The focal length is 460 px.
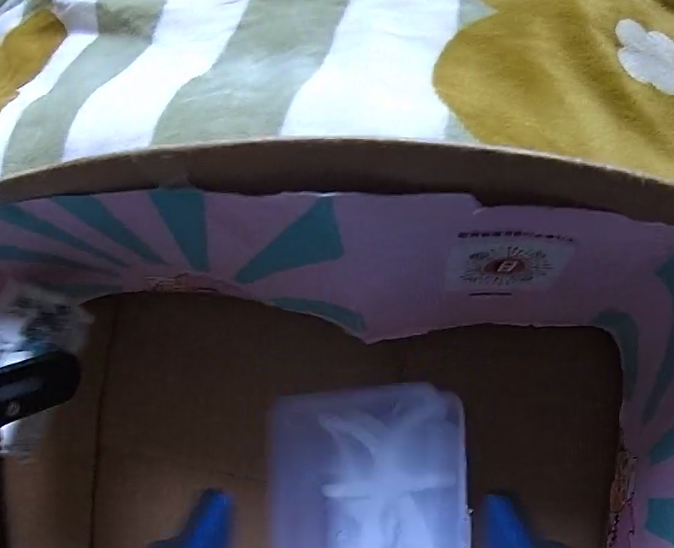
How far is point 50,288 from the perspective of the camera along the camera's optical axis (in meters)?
0.181

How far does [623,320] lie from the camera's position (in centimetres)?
13.0

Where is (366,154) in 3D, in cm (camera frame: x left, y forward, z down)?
(-0.5, 8.7, -2.3)

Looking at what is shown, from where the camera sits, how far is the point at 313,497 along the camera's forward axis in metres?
0.152

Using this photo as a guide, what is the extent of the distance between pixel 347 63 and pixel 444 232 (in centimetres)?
17.1

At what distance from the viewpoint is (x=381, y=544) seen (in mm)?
136

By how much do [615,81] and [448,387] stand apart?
187 millimetres

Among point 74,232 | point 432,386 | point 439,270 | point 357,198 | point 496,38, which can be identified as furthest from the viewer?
point 496,38

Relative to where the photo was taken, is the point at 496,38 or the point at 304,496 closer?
the point at 304,496

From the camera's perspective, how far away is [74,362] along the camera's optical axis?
14.3cm

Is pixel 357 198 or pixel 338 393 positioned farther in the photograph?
pixel 338 393

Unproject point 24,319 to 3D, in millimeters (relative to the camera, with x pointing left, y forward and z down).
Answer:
(118, 145, 10)

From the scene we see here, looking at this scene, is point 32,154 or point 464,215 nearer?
point 464,215

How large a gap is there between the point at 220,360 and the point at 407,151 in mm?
125

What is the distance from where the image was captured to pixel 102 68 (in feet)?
0.919

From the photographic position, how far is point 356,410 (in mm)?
159

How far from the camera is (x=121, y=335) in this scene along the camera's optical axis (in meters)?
0.193

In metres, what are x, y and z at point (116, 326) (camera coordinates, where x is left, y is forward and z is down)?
(0.101, 0.194, 0.020)

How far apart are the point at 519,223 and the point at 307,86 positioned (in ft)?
0.520

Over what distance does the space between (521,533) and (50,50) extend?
47.1 centimetres

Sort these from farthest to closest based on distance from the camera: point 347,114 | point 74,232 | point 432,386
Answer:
point 347,114 > point 432,386 > point 74,232

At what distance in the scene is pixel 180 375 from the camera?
0.181m

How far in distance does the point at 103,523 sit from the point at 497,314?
0.628 feet
